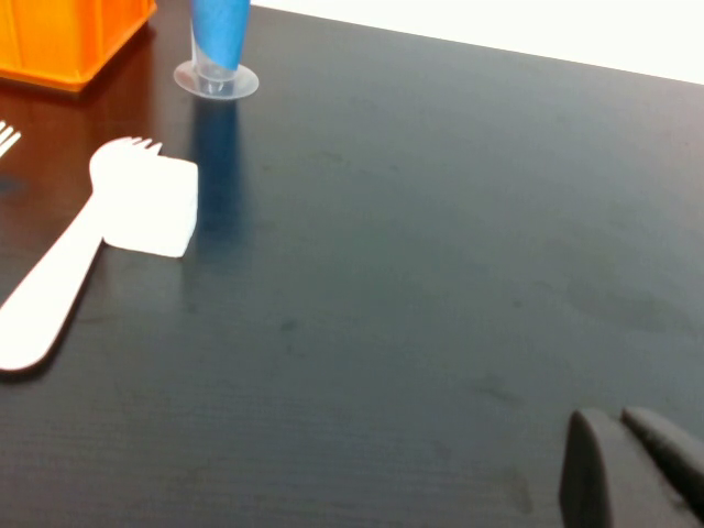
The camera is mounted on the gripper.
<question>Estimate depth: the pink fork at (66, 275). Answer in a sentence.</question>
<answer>The z-distance from the camera to the pink fork at (66, 275) is 27.1 cm.</answer>
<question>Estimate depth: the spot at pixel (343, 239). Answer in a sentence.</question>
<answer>The z-distance from the camera to the spot at pixel (343, 239) is 32.9 cm.</answer>
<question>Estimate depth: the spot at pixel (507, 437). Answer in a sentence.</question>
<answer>The z-distance from the camera to the spot at pixel (507, 437) is 25.4 cm.</answer>
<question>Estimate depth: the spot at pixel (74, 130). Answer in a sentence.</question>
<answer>The z-distance from the camera to the spot at pixel (74, 130) is 36.0 cm.</answer>
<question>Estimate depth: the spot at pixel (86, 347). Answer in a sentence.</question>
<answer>The z-distance from the camera to the spot at pixel (86, 347) is 25.0 cm.</answer>
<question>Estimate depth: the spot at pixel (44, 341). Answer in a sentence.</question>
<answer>The z-distance from the camera to the spot at pixel (44, 341) is 24.4 cm.</answer>
